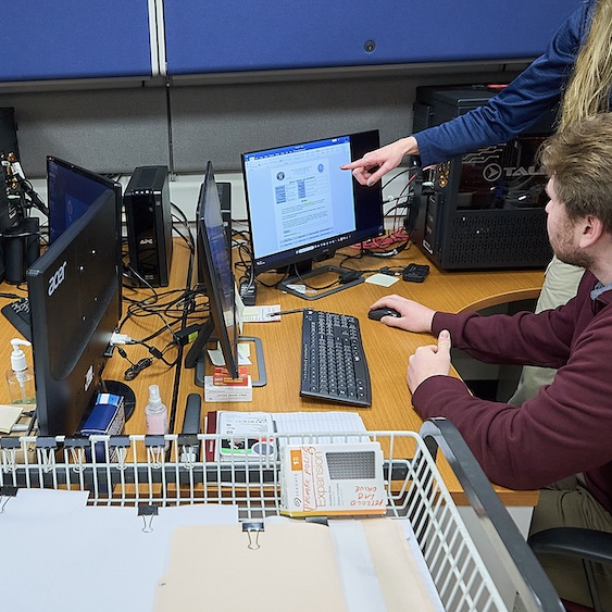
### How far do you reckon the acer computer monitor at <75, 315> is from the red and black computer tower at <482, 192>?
approximately 1.1 m

